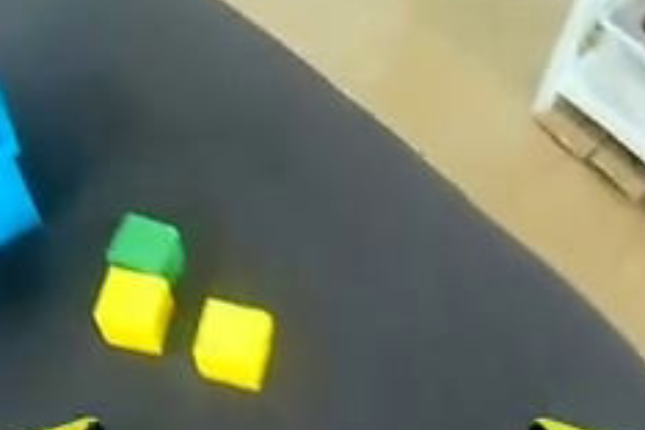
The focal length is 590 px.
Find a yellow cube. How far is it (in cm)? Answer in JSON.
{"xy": [238, 334], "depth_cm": 26.6}
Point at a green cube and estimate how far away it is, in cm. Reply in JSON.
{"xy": [144, 243], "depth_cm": 29.1}
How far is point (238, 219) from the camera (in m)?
0.340
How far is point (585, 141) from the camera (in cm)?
144.9
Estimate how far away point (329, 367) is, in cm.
29.1
